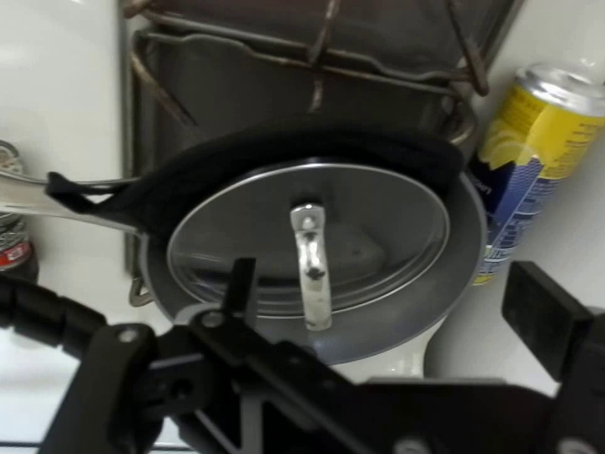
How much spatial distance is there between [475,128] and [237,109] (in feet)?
0.492

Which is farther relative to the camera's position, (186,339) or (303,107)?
(303,107)

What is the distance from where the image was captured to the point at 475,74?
25.8cm

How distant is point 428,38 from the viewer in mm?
276

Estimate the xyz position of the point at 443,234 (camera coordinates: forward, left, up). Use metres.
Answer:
(0.282, -0.085, -0.005)

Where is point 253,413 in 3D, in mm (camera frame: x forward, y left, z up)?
(96, 10, -39)

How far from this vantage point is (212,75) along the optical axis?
11.03 inches

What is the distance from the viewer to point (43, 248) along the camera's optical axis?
0.358 metres

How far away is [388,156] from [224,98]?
4.89 inches

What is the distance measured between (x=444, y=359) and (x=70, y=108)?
392 mm

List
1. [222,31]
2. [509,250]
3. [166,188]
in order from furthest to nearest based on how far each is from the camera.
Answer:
1. [509,250]
2. [222,31]
3. [166,188]

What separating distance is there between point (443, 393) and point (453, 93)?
0.814ft

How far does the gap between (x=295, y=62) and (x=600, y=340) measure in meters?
0.223

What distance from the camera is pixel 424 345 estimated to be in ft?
1.547

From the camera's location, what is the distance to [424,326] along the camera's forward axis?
1.077 ft

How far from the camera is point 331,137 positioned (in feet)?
0.689

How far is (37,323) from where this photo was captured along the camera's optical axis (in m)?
0.128

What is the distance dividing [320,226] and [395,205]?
0.047m

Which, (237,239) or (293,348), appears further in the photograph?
(237,239)

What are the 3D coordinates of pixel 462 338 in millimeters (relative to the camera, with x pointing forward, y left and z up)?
(439, -151, -105)

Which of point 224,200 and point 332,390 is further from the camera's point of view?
point 224,200

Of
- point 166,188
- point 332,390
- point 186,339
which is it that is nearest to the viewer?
point 332,390

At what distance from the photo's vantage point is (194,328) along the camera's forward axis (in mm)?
111
